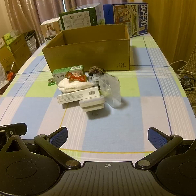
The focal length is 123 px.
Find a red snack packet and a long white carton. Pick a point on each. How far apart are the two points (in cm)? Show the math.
Red snack packet: at (76, 77), depth ~ 37.1 cm
Long white carton: at (78, 95), depth ~ 35.0 cm
Difference in the image plane ~ 6.1 cm
Depth difference = 37.1 - 35.0 = 2.1 cm
Distance = sqrt(difference in the image plane**2 + depth difference**2) = sqrt(6.1**2 + 2.1**2) = 6.5 cm
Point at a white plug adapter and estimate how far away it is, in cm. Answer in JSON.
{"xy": [92, 104], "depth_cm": 30.0}
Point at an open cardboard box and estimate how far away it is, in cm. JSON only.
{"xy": [90, 55], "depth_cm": 42.2}
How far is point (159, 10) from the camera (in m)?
0.633
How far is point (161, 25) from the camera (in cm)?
71.4
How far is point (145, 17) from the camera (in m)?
0.633
